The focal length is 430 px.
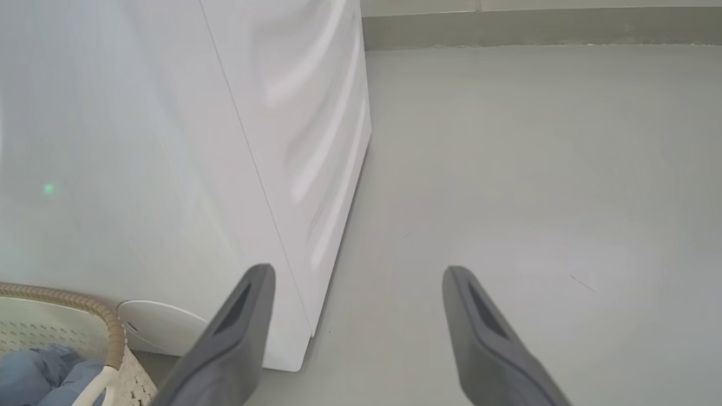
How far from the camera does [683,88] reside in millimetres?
794

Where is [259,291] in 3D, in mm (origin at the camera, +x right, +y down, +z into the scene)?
(-23, 20, 93)

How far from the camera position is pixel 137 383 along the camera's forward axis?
0.350 metres

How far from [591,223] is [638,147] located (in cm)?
19.7

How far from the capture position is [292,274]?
1.265 feet

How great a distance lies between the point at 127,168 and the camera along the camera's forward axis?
240 millimetres

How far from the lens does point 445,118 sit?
2.577ft

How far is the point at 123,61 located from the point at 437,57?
0.849m

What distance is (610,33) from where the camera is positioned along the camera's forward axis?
90.0cm

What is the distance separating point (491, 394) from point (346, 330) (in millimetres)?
419

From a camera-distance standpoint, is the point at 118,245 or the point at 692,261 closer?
the point at 118,245

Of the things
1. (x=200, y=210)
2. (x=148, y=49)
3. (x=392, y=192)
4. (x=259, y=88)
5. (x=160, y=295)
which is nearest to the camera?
(x=148, y=49)

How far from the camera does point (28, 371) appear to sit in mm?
387

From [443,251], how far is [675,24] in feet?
2.360

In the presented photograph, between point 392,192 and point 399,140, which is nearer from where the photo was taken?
point 392,192

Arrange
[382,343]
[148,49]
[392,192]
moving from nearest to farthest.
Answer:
[148,49] → [382,343] → [392,192]

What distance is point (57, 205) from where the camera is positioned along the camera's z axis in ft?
0.910

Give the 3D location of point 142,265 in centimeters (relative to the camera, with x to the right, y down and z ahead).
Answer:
(-16.6, 4.7, 31.3)

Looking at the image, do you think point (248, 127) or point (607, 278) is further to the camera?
point (607, 278)

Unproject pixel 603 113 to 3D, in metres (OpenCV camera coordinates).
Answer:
(0.412, -0.152, 0.753)

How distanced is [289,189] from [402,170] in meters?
0.345

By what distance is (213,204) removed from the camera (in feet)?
0.835

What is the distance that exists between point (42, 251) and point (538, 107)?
2.488 ft
